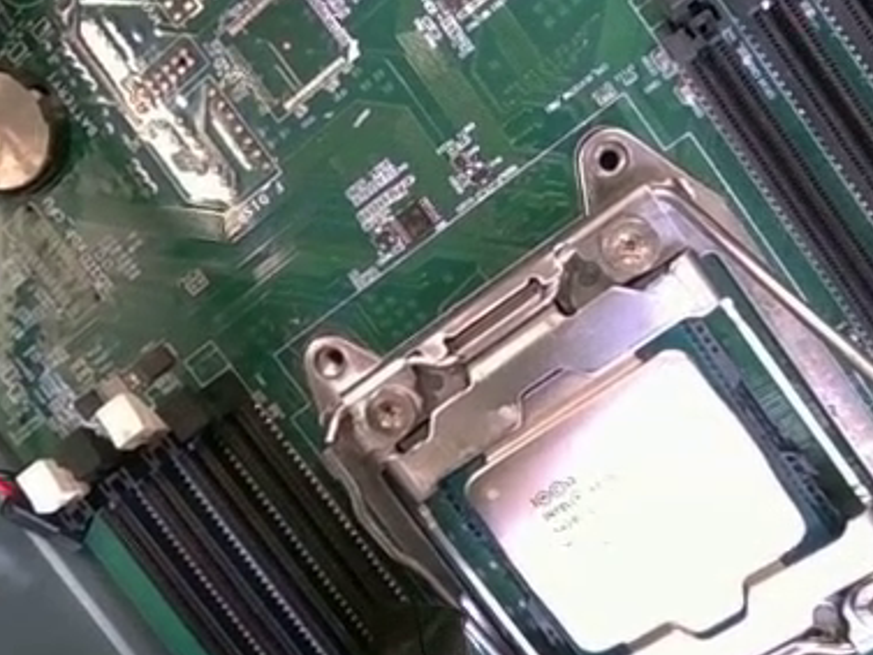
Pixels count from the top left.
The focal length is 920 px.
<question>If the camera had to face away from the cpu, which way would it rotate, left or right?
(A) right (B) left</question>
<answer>B</answer>
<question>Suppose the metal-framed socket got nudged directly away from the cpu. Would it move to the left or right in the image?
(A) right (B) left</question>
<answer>B</answer>
